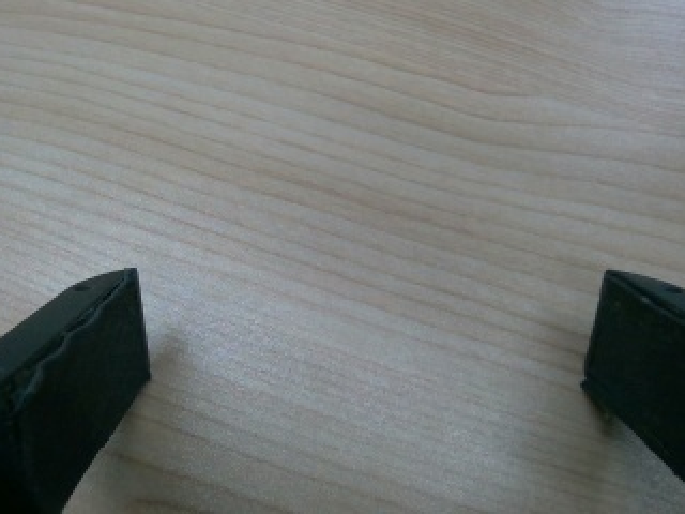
How far is the point at (180, 352) from me, looking through this camera, in meters? 0.099 m.
I want to know how far the point at (5, 185) is from the camera. (in meters) 0.117 m.
Which is the more distant of the point at (262, 148) and the point at (172, 485)? The point at (262, 148).
